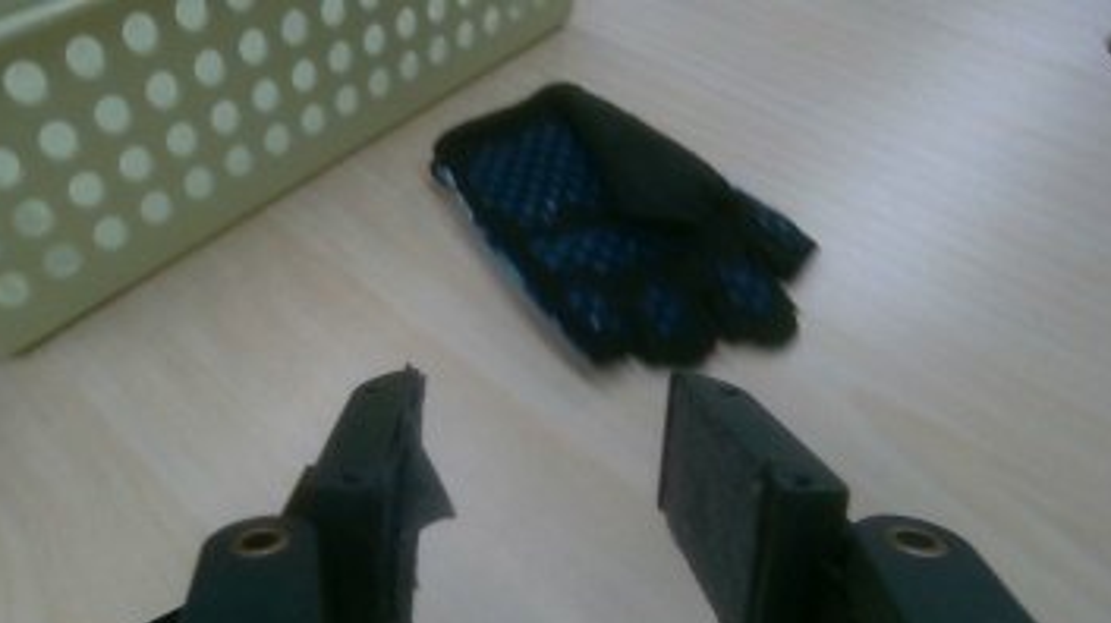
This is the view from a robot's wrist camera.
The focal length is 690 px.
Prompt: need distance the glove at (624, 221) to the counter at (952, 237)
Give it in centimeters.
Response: 11.2 cm.

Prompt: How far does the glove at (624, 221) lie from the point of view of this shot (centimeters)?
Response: 22.0 cm.

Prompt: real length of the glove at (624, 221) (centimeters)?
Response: 13.1 cm.

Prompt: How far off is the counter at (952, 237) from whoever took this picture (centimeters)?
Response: 22.7 cm.

